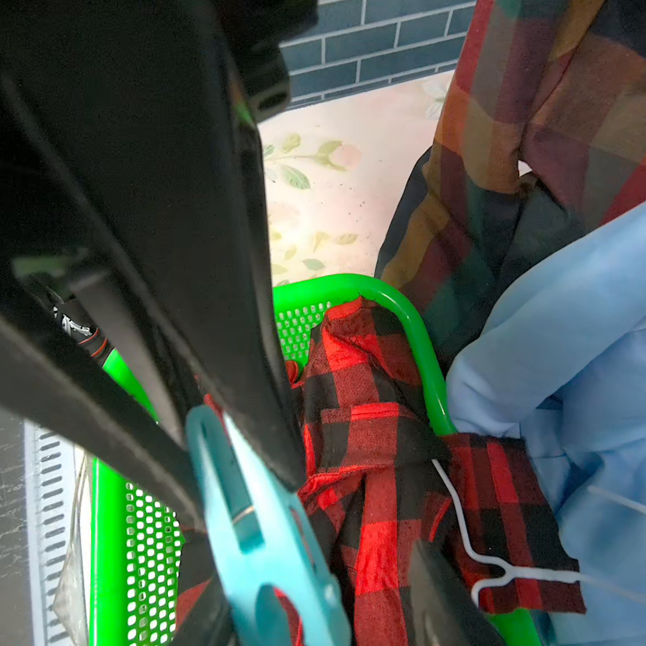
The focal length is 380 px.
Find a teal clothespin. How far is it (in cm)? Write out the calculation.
Position in the image: (266, 549)
Edge pixels: (212, 554), (309, 524)
Size in the image = sqrt((309 - 212)^2 + (554 - 524)^2) = 102 px
True size ≈ 2.0 cm
Distance from the camera = focal length * true size / size in the image = 380 * 2.0 / 102 = 7.5 cm
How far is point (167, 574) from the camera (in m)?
0.273
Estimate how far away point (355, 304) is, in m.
0.309
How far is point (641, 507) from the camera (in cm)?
24.6
